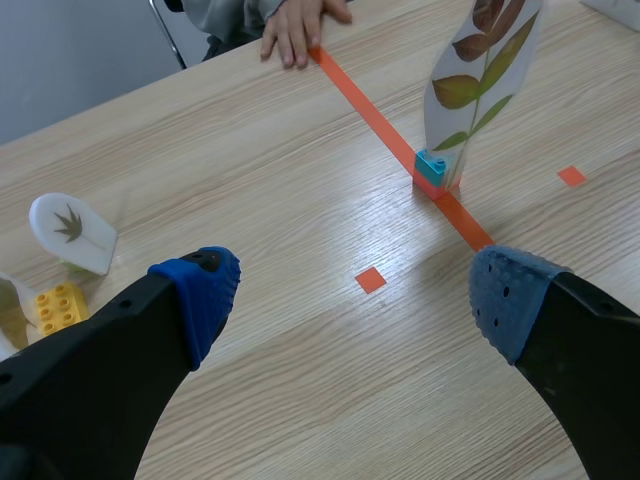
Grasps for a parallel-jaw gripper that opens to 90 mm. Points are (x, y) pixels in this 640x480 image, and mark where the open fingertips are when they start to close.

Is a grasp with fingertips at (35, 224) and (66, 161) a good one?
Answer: No

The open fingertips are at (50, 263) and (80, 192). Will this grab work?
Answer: Yes

